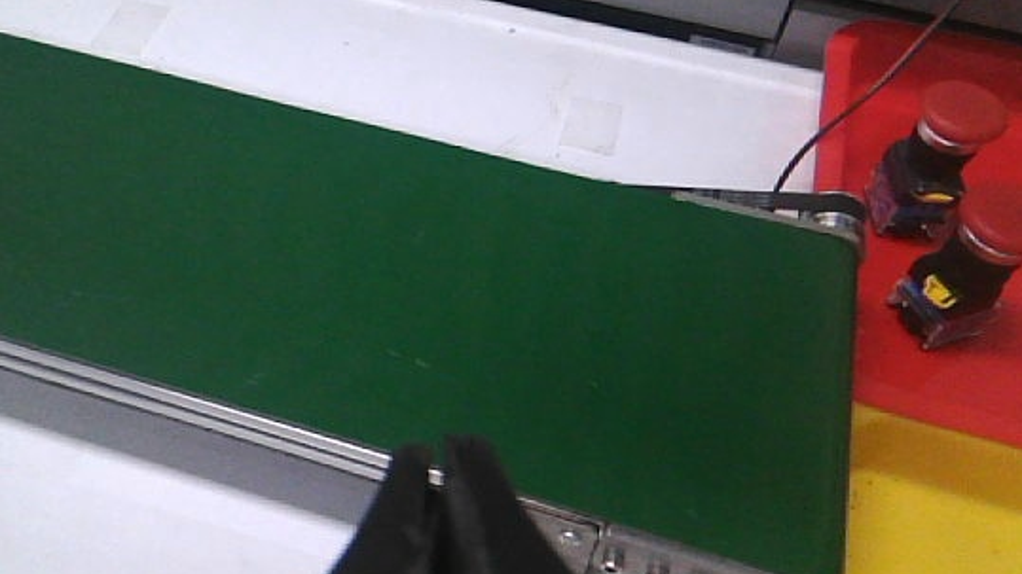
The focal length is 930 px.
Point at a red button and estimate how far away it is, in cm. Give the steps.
Pixel: (964, 112)
Edges: (922, 113), (1007, 113)
Size in pixels = 1007 − 922 = 85 px
Physical size ≈ 3.6 cm
Distance from the camera = focal length × physical size / size in pixels = 930 × 3.6 / 85 = 39.4 cm
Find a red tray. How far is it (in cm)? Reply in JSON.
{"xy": [981, 385], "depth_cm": 42.2}
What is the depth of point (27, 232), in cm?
37.1
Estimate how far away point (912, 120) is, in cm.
52.7
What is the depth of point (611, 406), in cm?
33.1
